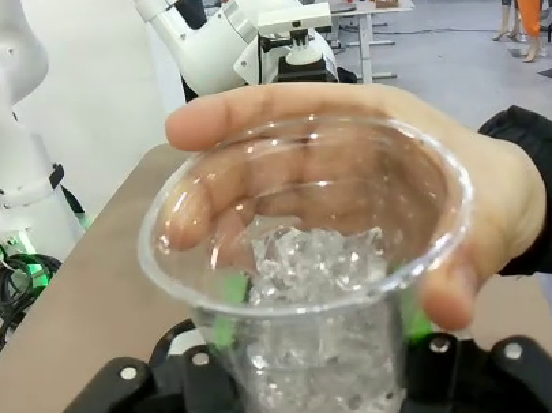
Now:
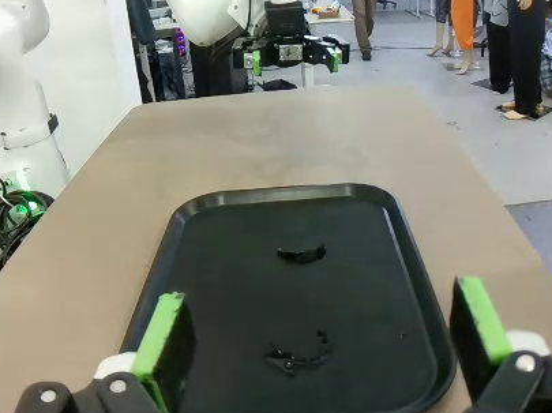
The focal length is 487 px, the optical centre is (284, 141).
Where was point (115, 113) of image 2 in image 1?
[153, 120]
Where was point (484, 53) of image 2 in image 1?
[551, 39]
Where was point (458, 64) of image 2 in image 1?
[525, 50]
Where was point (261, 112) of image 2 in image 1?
hidden
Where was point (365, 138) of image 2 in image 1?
hidden
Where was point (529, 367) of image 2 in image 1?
on the gripper
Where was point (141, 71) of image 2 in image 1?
hidden
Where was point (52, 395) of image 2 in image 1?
on the gripper
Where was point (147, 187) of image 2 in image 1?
[143, 283]
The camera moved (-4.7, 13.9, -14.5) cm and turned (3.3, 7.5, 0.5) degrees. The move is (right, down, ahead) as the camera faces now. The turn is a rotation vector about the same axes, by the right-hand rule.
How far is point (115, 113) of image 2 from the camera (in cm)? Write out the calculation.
Same point in image 1: (153, 120)
Lens distortion: too large to triangulate
Estimated depth ≈ 185.5 cm
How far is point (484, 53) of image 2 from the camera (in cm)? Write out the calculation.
Same point in image 1: (551, 39)
Lens distortion: too large to triangulate
Estimated depth ≈ 463.4 cm
